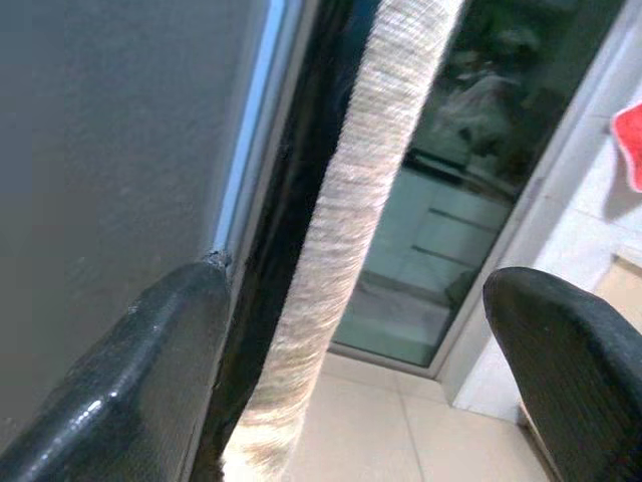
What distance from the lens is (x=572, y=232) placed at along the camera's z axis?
3.425ft

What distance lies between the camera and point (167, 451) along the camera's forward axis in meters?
0.069

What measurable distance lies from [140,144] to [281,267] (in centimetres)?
4.6

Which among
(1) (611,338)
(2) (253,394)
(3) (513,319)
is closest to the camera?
(1) (611,338)

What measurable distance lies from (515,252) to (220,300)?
1.200 meters

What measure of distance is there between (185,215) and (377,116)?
2.16 inches

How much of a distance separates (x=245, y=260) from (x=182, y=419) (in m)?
0.046

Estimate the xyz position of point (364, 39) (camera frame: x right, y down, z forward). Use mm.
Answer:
(9, -44, 90)

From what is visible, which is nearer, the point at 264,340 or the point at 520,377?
the point at 520,377

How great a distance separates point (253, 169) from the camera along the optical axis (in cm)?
10.5

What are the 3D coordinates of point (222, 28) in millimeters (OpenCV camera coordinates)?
(-24, -49, 94)

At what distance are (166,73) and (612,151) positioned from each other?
1145mm

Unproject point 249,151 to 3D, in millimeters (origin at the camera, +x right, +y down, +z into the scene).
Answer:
(-19, -22, 103)

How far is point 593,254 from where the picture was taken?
1064mm

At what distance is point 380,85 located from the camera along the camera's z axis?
0.314ft

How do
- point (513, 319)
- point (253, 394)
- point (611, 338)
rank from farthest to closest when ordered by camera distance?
point (253, 394)
point (513, 319)
point (611, 338)

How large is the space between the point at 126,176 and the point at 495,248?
126.2 centimetres

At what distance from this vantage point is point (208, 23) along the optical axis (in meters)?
0.092

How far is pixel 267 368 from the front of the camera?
12.0cm

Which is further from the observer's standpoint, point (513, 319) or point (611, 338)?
point (513, 319)

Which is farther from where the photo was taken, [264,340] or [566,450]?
[264,340]

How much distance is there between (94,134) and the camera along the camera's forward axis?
95mm

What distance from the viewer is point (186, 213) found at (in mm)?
105
